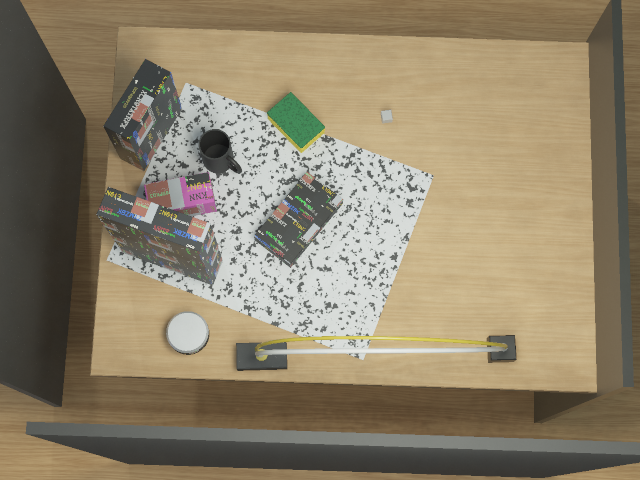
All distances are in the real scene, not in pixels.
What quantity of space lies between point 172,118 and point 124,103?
7.81 inches

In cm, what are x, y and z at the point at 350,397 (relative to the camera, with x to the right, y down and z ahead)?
(7.9, 40.7, 295.1)

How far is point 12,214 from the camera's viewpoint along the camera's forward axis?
2.397 m

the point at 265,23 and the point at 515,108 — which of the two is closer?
the point at 515,108

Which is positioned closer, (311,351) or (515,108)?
(311,351)

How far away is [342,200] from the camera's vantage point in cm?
235.6

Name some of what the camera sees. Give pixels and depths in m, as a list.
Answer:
- sponge [296,122]: 2.394 m

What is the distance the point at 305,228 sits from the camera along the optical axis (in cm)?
233.9

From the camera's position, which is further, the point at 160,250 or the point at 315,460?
the point at 315,460

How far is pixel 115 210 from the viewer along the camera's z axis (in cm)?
206.2

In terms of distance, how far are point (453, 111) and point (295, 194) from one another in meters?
0.393

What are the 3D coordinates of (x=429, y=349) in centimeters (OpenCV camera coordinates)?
(20.0, 20.0, 208.2)

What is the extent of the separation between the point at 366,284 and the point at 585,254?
46.1cm

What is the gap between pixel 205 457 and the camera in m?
2.415

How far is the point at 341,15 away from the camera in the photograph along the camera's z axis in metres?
3.202

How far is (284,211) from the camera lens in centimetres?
234.7

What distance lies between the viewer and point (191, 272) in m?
2.287

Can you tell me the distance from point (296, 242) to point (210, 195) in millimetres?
199
